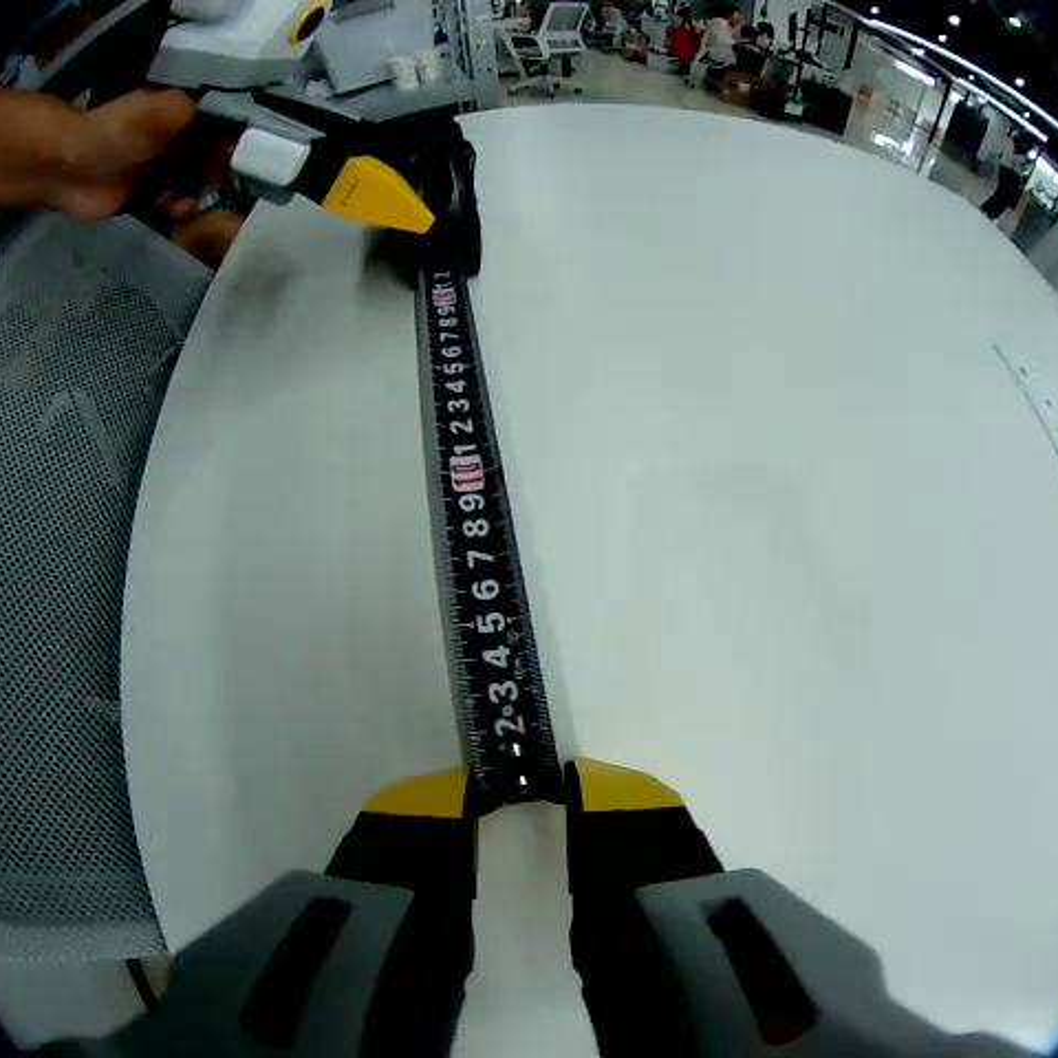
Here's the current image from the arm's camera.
<question>Depth of the black tape measure located at (508, 737) from the viewer? Measure in centimeters. Round it.</question>
<answer>around 12cm</answer>
<question>Tell me if the black tape measure located at (508, 737) is wider than 1cm.</question>
<answer>yes</answer>
